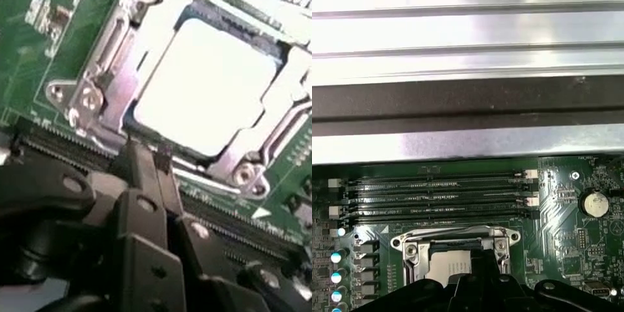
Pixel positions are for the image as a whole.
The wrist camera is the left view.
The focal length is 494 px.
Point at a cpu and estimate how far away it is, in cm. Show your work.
Position in the image: (208, 89)
Edge pixels: (179, 143), (232, 36)
Size in the image = sqrt((232 - 179)^2 + (143 - 36)^2) = 119 px
Actual size ≈ 4.3 cm
Depth = focal length * actual size / size in the image = 494 * 4.3 / 119 = 17.9 cm
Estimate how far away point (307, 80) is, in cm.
17.7
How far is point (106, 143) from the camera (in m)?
0.199
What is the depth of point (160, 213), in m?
0.120
